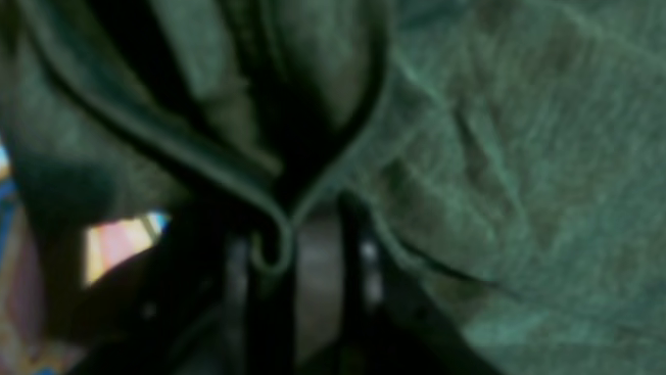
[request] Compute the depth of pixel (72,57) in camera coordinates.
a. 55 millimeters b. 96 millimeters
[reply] b
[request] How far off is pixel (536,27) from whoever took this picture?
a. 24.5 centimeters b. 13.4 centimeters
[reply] b
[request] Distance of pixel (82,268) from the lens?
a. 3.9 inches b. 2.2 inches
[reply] a
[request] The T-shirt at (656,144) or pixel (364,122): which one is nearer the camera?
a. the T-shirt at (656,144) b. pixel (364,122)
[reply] b
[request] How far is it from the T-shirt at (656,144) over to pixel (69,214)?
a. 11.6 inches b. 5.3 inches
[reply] b
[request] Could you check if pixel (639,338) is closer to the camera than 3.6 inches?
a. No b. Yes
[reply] a
